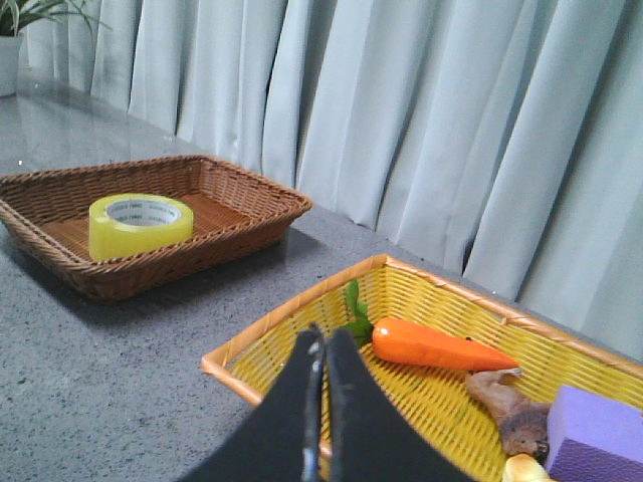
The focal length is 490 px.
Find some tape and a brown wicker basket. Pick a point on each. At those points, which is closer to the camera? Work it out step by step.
Tape: pixel (151, 231), depth ~ 51.3 cm
Brown wicker basket: pixel (244, 211), depth ~ 72.6 cm
Comparison: 51.3 < 72.6
Closer to the camera: tape
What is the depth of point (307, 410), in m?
0.079
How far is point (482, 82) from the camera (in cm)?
62.0
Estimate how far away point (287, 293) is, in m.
0.576
